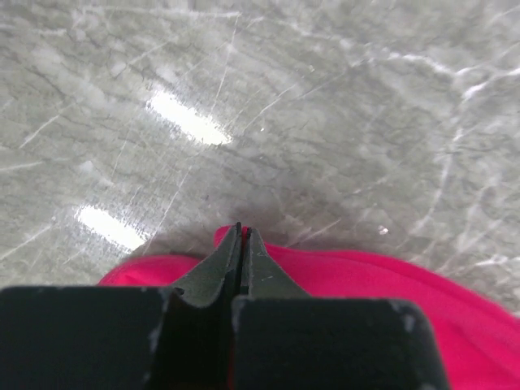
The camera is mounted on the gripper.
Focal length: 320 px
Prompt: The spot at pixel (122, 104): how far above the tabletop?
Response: 0.000 metres

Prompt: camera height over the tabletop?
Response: 0.212 metres

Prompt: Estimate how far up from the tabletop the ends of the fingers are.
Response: 0.066 metres

